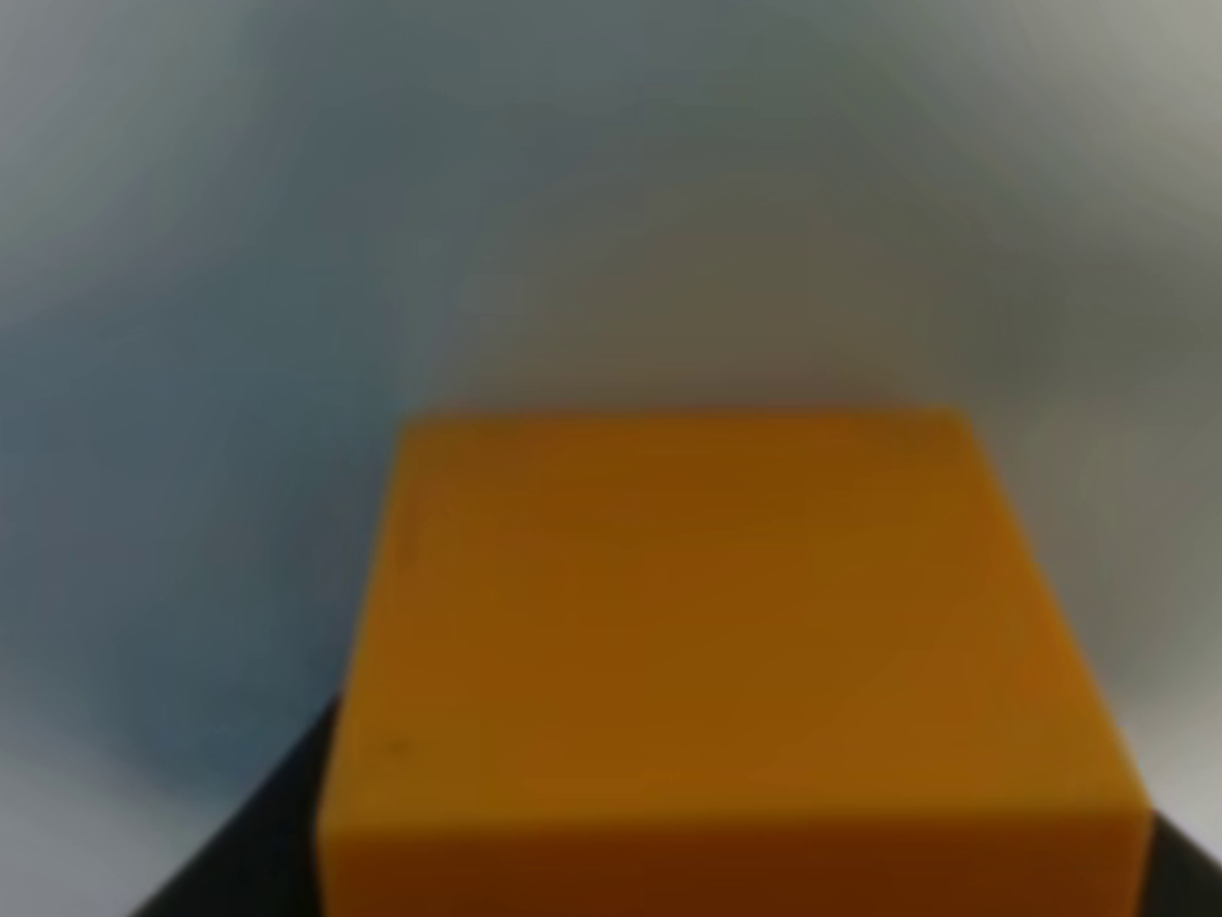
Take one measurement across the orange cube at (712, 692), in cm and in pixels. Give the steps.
Real size ≈ 4.0 cm
Endpoints: (347, 692), (1097, 692)
Size in the image = 1097 - 347 = 750 px
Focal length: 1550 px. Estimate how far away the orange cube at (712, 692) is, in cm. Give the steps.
Distance from the camera = focal length · real size / size in the image = 1550 · 4.0 / 750 = 8.3 cm
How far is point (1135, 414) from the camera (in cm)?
11.5
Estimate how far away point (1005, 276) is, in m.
0.109
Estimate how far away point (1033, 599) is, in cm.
9.1
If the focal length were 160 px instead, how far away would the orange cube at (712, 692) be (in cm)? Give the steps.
Distance from the camera = focal length · real size / size in the image = 160 · 4.0 / 750 = 0.9 cm
